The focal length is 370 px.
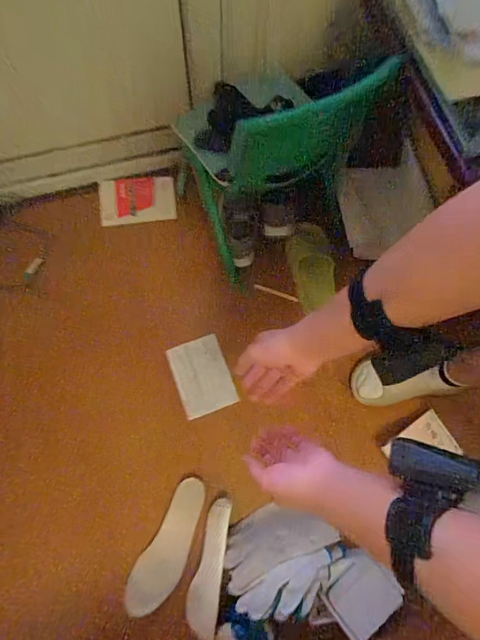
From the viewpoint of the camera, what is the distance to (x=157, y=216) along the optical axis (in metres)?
1.021

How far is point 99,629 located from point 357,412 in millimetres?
669

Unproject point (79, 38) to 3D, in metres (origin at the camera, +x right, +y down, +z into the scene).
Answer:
(-0.324, -0.570, 0.746)

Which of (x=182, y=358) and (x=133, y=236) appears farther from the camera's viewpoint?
(x=133, y=236)

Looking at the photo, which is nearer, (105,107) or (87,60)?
(87,60)

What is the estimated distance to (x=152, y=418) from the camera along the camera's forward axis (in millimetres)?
890

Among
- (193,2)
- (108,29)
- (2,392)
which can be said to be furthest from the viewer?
(2,392)

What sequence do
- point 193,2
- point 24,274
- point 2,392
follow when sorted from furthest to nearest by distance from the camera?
point 24,274 → point 2,392 → point 193,2

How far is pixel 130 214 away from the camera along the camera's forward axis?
3.346ft

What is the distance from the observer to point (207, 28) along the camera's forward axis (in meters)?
0.710

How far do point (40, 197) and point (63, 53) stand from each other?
14.26 inches

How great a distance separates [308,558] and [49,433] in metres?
0.601

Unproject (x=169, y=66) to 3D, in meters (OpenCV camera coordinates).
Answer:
(-0.154, -0.554, 0.805)

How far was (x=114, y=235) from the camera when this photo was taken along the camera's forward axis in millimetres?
1018

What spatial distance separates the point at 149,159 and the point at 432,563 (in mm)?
1046

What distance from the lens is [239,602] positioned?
2.182 ft

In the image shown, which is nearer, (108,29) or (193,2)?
(193,2)

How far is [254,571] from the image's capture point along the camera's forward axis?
0.698m

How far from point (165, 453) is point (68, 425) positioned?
227 millimetres

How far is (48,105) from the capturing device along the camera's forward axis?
85.0 centimetres

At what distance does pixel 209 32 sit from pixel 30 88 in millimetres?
416

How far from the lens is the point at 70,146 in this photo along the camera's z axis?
0.941 m

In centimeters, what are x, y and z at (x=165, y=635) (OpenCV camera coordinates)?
(-13.3, 56.5, 66.2)
